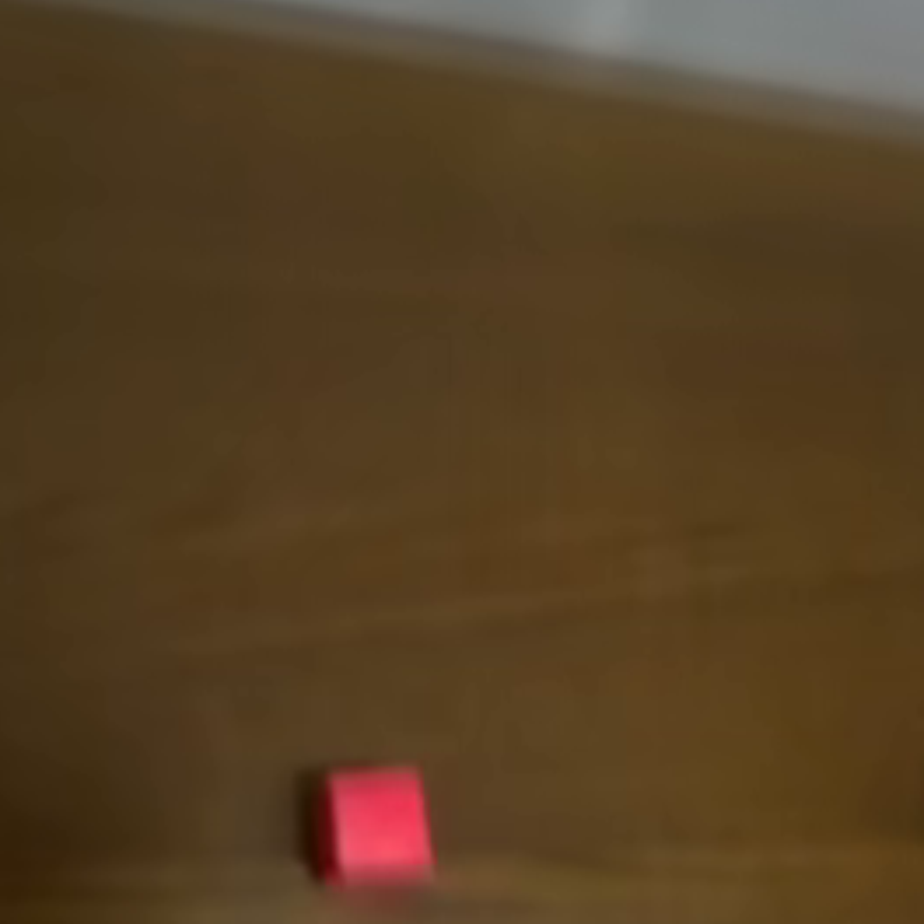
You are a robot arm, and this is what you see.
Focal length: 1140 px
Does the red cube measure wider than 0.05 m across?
no
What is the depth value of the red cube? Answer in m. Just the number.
0.328
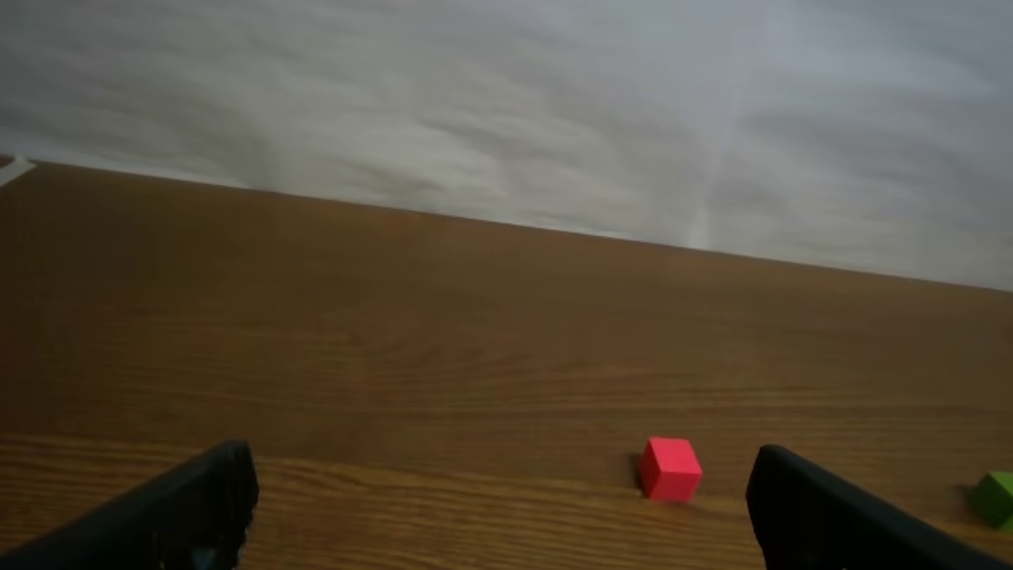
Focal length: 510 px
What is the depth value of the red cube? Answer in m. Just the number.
0.304
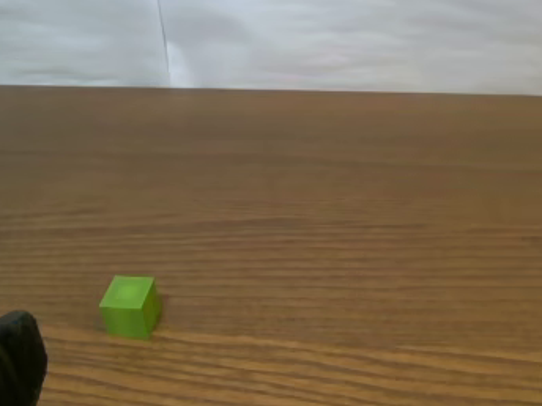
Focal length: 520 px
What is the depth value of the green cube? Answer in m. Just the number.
0.306
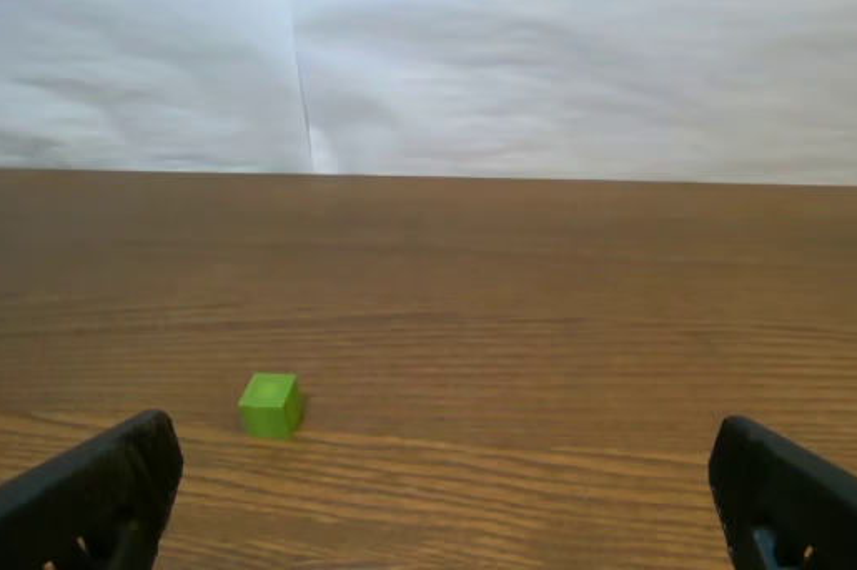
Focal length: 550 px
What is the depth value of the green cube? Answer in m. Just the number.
0.307
